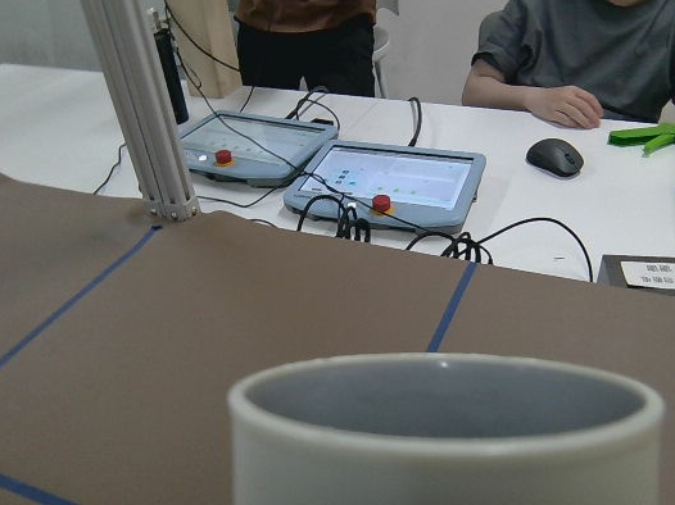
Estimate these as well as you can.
The longest side of the mouse at (553, 155) is approximately 9 cm.
The mouse at (553, 155) is approximately 6 cm in width.
The camera sees the mouse at (553, 155) at a depth of 104 cm.
